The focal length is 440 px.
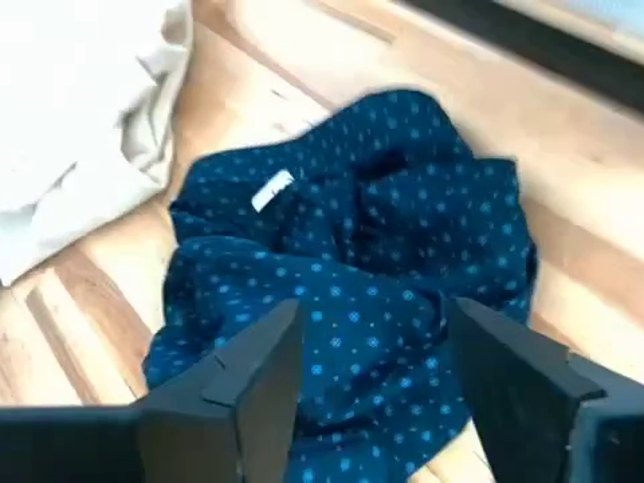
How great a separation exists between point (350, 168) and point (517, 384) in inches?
8.25

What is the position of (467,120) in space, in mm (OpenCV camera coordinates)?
(92, -77, 271)

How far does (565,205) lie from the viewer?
23.8 centimetres

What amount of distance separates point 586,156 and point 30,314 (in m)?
0.469

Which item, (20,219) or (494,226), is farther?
(20,219)

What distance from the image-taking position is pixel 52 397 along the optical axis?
1.237 feet

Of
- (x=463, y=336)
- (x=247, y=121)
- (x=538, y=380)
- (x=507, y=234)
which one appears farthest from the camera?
(x=247, y=121)

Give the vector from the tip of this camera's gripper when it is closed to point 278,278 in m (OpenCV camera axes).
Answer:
(-0.039, 0.001, 0.133)

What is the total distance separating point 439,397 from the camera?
0.723 ft

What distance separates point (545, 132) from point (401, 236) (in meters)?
0.106

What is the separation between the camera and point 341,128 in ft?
0.906

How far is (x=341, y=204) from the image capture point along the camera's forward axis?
0.856 feet

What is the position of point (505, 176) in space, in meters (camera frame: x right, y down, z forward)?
(0.096, -0.034, 0.225)

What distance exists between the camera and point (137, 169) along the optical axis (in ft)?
1.144

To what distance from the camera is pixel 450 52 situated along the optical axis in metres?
0.286

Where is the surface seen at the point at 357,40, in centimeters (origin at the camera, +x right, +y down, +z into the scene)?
(2.7, -14.8, 32.0)

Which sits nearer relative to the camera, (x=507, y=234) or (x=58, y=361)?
(x=507, y=234)

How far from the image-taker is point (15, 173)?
36.2 cm

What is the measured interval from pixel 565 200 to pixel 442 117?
3.30 inches

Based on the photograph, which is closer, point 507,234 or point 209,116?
point 507,234

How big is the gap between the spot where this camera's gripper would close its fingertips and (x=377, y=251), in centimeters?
14.8

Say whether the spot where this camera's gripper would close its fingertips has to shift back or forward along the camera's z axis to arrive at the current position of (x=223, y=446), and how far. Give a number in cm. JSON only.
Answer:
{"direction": "back", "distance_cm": 5.4}

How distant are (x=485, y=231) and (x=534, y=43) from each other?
130 mm

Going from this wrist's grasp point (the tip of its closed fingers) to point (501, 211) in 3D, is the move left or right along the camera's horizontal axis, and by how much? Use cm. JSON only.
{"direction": "right", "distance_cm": 7.7}

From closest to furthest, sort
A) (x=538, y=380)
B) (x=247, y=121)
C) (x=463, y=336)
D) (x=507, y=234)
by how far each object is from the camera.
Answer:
(x=538, y=380), (x=463, y=336), (x=507, y=234), (x=247, y=121)

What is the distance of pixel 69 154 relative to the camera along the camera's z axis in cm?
34.9

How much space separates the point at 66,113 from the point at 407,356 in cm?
31.0
